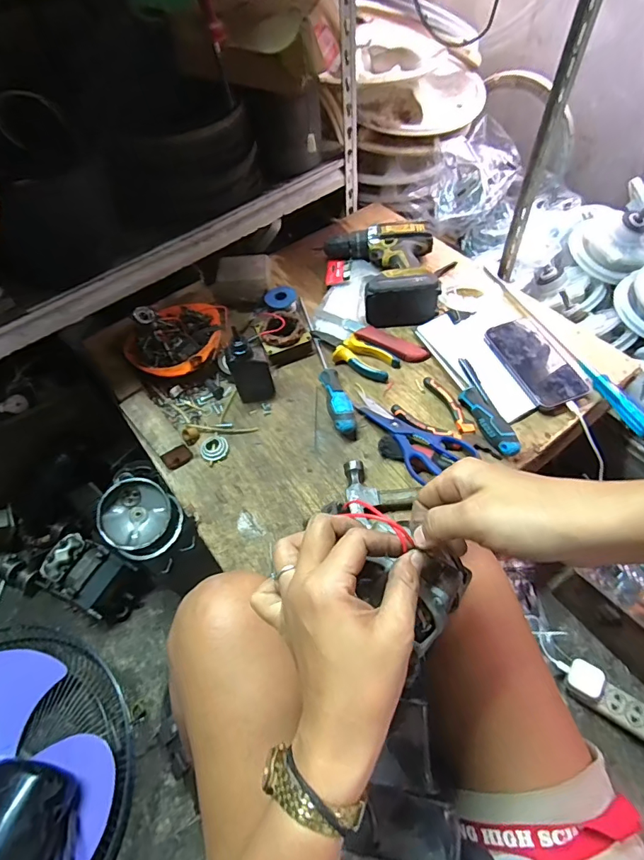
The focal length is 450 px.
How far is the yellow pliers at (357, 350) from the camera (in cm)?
71.8
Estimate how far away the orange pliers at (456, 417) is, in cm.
62.6
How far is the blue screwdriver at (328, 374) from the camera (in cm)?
70.4
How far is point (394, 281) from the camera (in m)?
0.725
